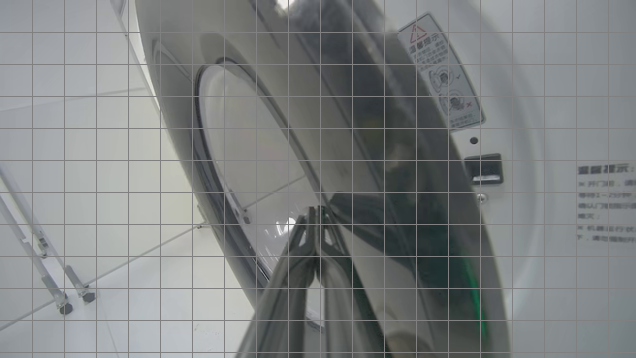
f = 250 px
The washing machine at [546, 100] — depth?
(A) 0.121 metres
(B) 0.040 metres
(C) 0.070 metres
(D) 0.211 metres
(A)

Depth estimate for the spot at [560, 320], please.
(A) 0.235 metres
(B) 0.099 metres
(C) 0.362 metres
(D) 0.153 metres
(D)

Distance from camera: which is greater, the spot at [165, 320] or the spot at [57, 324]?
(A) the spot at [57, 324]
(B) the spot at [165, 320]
(A)

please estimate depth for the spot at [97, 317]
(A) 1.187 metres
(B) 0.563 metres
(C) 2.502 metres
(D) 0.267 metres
(A)

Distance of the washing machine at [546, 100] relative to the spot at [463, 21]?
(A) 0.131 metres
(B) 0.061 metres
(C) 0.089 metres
(B)

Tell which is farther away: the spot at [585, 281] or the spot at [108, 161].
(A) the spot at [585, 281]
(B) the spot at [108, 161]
(B)

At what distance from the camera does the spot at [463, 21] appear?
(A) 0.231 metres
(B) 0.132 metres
(B)

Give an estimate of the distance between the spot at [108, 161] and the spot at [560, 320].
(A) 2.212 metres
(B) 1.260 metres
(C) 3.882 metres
(A)

